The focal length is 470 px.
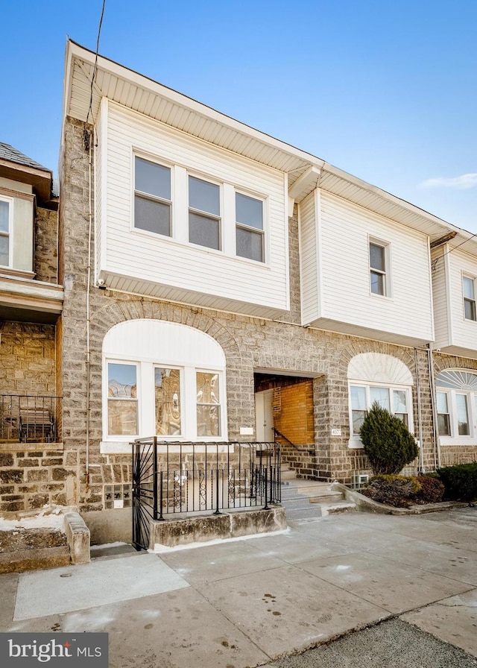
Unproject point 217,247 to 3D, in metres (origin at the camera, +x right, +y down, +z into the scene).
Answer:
(-0.44, -1.80, 9.73)

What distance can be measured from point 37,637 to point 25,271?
263 inches

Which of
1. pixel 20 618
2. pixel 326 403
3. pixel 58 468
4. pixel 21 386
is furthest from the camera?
pixel 326 403

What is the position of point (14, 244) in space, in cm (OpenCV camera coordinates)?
(-432, -173, 899)

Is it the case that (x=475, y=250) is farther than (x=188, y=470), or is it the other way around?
(x=475, y=250)

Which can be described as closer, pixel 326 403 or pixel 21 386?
pixel 21 386

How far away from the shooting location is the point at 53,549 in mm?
5969

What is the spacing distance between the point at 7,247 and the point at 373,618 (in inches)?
335

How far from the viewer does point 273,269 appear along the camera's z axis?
33.5ft

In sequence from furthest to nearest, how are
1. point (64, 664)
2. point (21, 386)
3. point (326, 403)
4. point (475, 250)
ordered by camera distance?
point (475, 250)
point (326, 403)
point (21, 386)
point (64, 664)

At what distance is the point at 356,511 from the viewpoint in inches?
392

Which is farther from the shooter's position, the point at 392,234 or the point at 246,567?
the point at 392,234

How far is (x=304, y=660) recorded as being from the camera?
3654 millimetres

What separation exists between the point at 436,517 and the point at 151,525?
5.99m

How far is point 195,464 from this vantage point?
8.83 meters

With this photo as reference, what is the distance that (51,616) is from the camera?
4309mm

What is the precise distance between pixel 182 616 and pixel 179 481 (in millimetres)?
4120

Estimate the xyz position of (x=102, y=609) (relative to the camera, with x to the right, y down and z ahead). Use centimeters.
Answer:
(-131, 265, 449)

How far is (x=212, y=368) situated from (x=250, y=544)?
142 inches

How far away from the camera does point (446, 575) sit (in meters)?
5.66

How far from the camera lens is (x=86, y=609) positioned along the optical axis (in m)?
4.49

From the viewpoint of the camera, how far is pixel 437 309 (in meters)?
14.2

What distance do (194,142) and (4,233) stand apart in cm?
413
